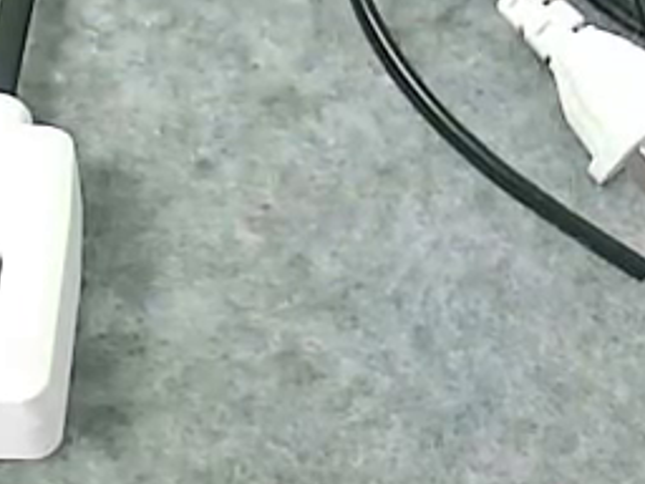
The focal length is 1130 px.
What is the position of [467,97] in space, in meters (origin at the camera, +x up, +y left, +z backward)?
(0.026, -0.027, -0.211)

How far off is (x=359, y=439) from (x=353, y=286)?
2.7 cm

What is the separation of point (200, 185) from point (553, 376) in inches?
2.65

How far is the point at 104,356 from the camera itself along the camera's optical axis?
0.18 m

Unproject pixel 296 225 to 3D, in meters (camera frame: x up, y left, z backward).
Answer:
(0.003, 0.004, -0.194)

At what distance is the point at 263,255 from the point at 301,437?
0.106 feet

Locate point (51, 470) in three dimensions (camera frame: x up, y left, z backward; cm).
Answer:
(-3.4, 4.0, -17.0)

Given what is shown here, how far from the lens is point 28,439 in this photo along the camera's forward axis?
0.528 ft

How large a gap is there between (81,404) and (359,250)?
5.2 cm

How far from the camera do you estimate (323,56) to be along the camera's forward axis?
212 millimetres

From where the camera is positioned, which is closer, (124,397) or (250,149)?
(124,397)

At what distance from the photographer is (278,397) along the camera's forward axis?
0.18 m

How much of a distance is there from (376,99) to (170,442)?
0.07 m

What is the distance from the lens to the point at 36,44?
0.682 feet

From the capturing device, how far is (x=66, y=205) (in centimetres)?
17.1

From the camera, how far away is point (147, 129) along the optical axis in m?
0.20

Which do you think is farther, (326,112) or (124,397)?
(326,112)

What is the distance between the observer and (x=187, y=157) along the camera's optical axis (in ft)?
0.65

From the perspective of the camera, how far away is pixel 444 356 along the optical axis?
18.4 cm
